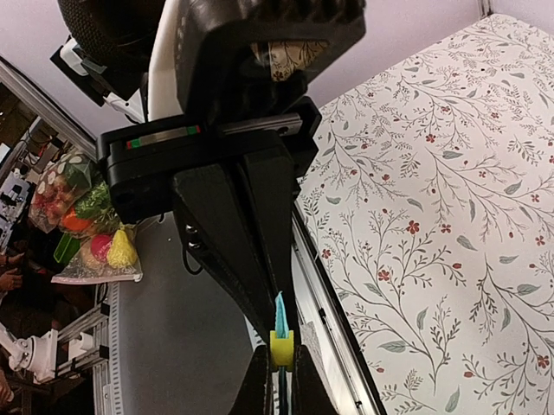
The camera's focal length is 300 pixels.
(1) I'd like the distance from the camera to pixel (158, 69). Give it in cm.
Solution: Somewhere near 8.7 cm.
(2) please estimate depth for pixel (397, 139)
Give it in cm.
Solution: 45.9 cm.
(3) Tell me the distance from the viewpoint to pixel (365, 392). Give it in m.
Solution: Estimated at 0.287 m.
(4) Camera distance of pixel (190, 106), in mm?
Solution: Estimated at 72 mm.
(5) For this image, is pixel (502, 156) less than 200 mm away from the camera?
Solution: no
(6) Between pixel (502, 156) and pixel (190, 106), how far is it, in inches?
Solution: roughly 17.7 in
